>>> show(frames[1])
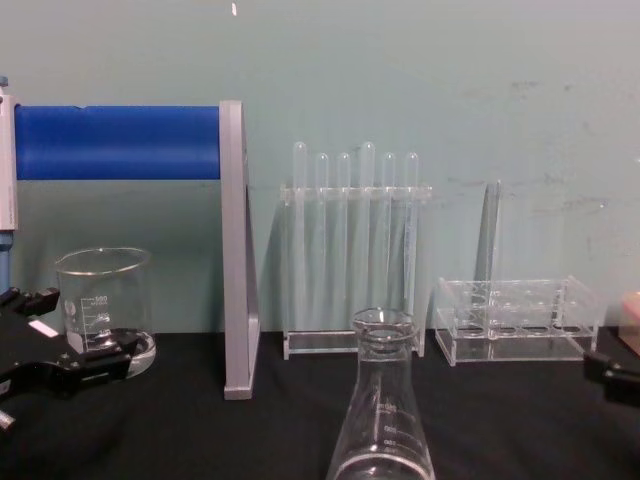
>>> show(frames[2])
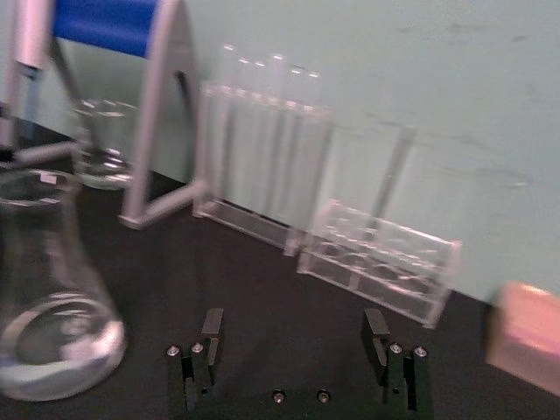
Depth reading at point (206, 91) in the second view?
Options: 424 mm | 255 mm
424 mm

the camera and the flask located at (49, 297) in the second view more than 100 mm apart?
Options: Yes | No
Yes

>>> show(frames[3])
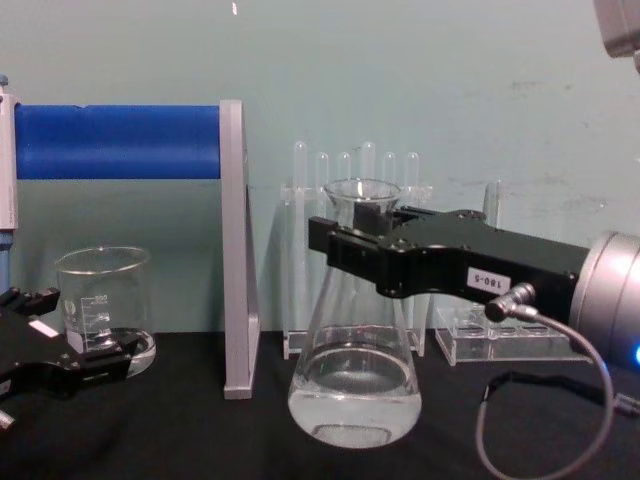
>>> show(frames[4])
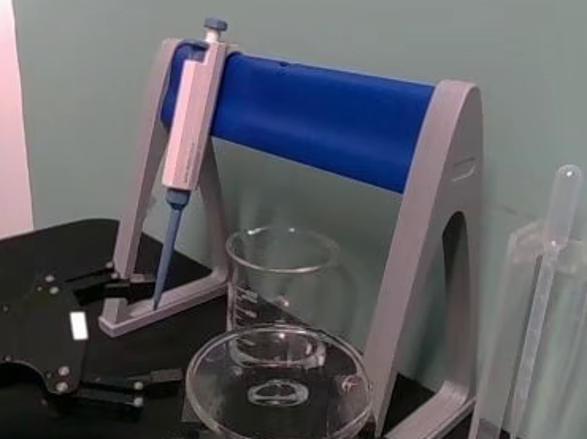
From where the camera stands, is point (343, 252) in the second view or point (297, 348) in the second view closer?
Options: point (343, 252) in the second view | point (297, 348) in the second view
point (297, 348) in the second view

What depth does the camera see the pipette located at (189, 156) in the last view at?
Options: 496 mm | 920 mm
496 mm

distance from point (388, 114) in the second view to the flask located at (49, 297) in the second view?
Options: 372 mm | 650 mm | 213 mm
372 mm

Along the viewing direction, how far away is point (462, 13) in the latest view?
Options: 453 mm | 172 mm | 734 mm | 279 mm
453 mm

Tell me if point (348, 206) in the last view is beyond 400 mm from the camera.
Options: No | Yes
Yes

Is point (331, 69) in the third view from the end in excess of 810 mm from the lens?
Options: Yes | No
No

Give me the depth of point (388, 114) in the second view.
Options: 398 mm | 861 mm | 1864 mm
398 mm

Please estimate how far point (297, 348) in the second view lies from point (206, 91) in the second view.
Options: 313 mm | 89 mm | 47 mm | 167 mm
313 mm

